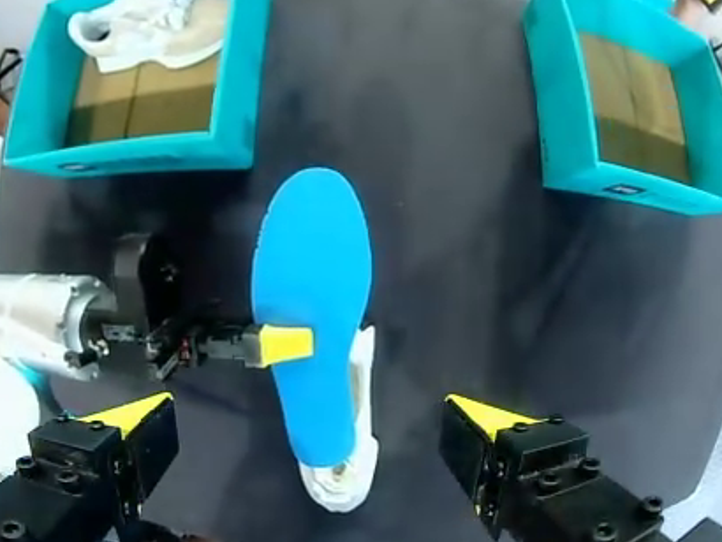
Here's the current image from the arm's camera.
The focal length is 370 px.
If you measured straight from the insole at pixel [310, 284] to point [342, 74] with a ruler, what would you get? In inches, please. -> The straight-line distance between the insole at pixel [310, 284] and point [342, 74] is 13.6 inches.
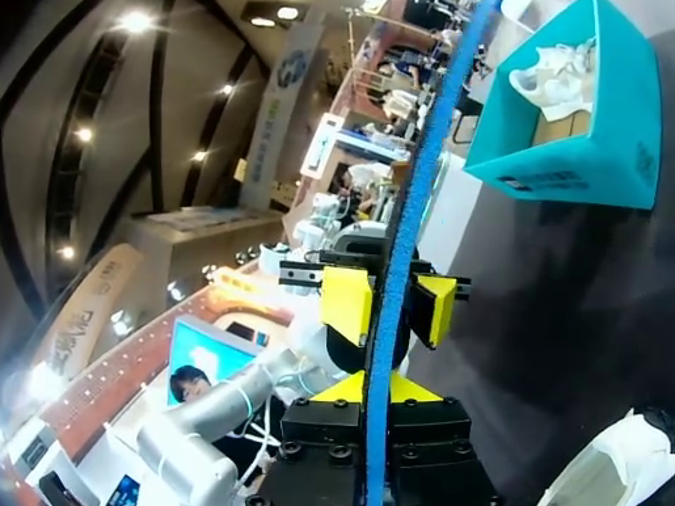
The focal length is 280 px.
If you measured straight from point [349, 475] to point [523, 300] with a ruler, what would you get? In inches, please. -> The straight-line distance between point [349, 475] and point [523, 300] is 17.5 inches.
